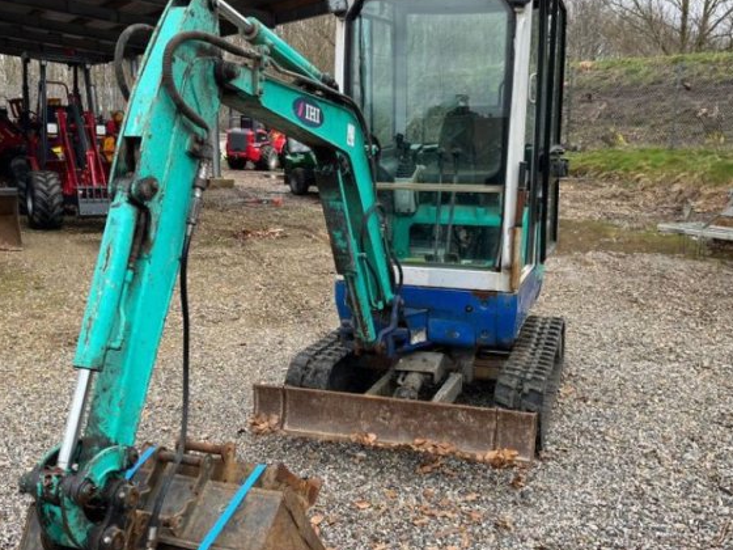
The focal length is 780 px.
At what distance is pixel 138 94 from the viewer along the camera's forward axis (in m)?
2.63

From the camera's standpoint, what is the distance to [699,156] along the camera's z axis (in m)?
16.9

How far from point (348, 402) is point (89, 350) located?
204 cm

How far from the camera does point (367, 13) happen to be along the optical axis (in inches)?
182

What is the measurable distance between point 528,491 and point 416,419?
2.27ft

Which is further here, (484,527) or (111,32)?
(111,32)

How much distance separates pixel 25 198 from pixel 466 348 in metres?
10.3

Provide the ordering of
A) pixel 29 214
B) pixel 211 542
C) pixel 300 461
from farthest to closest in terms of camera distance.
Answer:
pixel 29 214 > pixel 300 461 > pixel 211 542

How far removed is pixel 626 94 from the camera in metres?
22.1

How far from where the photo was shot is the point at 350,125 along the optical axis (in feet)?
13.1

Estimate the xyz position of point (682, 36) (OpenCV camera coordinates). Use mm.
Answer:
(10157, -7669, 25031)

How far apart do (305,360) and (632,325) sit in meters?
4.04

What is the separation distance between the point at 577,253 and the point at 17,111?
10340 millimetres

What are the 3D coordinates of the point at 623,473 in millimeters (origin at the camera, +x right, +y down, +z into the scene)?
(1434, 1106, 4297)

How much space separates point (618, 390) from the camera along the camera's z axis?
5.65 m

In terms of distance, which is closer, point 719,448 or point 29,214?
point 719,448

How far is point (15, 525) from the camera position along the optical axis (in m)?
3.69

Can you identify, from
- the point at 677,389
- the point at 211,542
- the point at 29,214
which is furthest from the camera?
the point at 29,214

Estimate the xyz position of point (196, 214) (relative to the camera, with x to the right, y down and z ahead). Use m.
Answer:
(-0.62, -0.22, 2.83)

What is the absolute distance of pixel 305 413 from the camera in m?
4.34

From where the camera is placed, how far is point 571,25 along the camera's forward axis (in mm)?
32662

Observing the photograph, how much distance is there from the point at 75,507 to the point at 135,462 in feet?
0.88

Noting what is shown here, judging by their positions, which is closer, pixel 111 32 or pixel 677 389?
pixel 677 389
